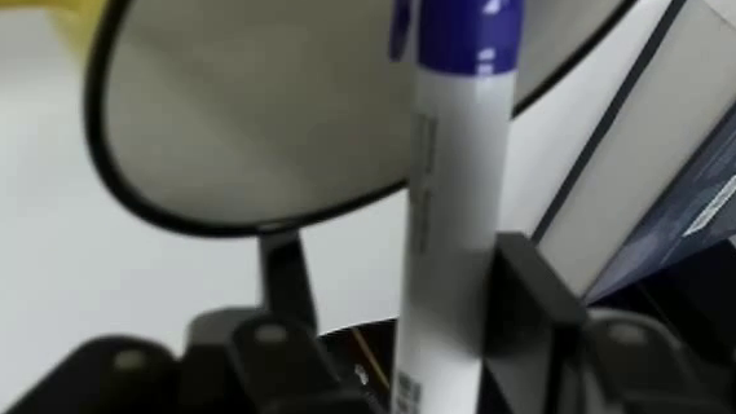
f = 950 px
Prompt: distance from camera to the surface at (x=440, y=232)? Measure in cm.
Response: 15.9

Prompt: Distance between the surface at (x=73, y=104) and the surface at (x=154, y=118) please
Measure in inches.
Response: 4.7

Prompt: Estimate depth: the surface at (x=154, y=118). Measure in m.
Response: 0.133

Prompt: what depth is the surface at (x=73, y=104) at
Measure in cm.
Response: 24.1

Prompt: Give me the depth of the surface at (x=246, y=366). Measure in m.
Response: 0.119

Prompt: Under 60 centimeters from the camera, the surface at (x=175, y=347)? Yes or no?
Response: yes

